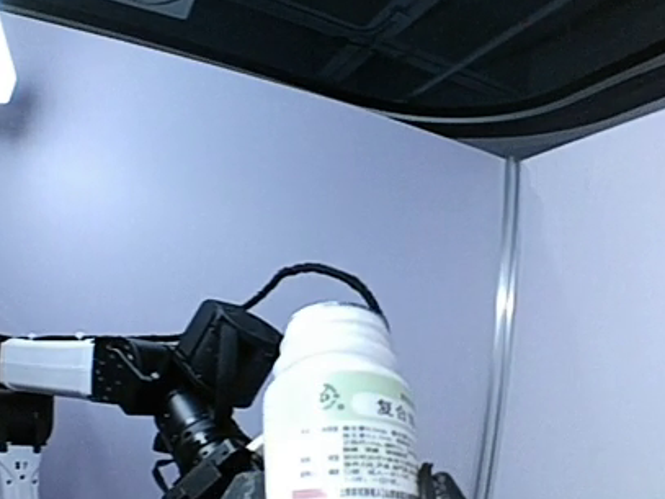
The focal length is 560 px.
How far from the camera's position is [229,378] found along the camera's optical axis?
384 millimetres

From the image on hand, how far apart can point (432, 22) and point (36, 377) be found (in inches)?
121.31

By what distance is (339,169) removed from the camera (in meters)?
0.944

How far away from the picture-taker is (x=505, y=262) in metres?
1.071

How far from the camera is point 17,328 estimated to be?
0.702 meters

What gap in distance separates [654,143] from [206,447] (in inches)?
31.87

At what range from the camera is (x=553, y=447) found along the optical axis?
0.869 m

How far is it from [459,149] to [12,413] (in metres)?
0.894

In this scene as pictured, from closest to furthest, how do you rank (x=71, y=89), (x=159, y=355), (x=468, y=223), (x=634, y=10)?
(x=159, y=355) → (x=71, y=89) → (x=468, y=223) → (x=634, y=10)

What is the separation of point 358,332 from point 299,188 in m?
0.817

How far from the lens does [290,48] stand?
129.42 inches

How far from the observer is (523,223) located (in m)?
1.069

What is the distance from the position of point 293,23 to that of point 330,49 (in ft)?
1.058

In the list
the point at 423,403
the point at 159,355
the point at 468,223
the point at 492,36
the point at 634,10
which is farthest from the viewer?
the point at 492,36

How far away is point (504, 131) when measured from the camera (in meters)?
3.516

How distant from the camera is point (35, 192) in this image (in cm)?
73.3

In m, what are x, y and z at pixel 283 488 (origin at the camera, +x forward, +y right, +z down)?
(0.083, -0.008, 0.038)

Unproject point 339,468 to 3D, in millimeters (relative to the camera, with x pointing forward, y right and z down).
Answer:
(83, 1, 34)

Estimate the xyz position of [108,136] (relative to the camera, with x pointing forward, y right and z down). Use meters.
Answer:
(0.787, -0.342, -0.167)

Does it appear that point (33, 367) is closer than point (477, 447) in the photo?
Yes

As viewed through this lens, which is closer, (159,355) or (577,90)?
(159,355)

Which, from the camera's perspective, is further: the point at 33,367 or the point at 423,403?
the point at 423,403

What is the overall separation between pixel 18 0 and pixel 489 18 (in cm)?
278.0
